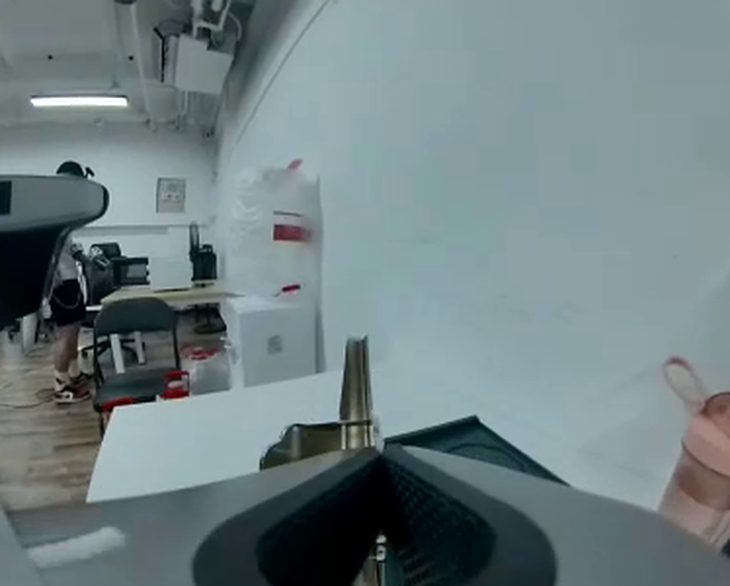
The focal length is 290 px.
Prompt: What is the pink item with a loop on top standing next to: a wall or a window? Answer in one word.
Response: Wall

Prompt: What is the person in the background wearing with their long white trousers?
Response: They're wearing dark shorts, not long white trousers.

Prompt: What distance separates the container near <485, 442> from pixel <155, 100>?
Response: 5562 millimetres

Prompt: camera to the container near <485, 442> distance pls
Response: 294 millimetres

Prompt: Estimate how far from the lens pixel <344, 172> is.
Response: 932 millimetres

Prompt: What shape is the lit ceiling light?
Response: It is a long, thin rectangle.

